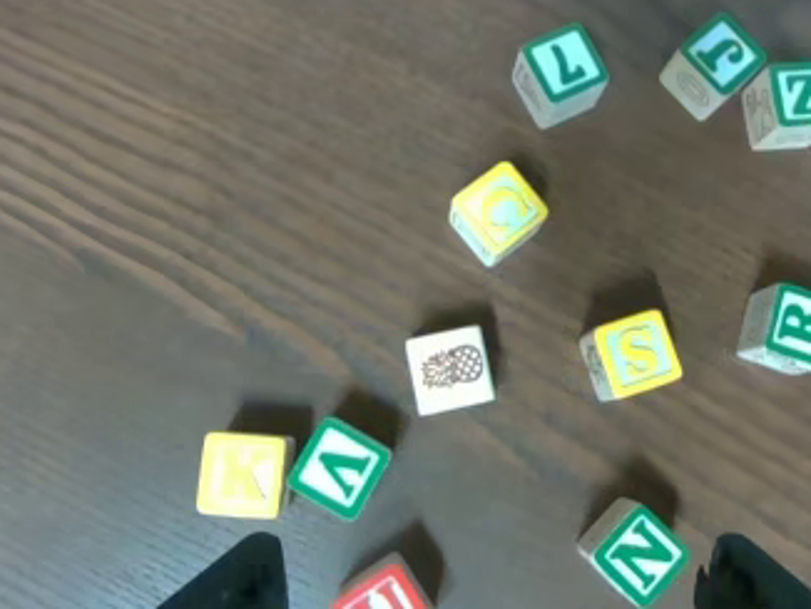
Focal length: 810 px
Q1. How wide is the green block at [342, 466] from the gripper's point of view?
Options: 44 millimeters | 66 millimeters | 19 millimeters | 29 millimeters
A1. 29 millimeters

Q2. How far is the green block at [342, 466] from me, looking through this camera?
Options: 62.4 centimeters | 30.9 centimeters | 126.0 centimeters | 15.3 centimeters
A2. 30.9 centimeters

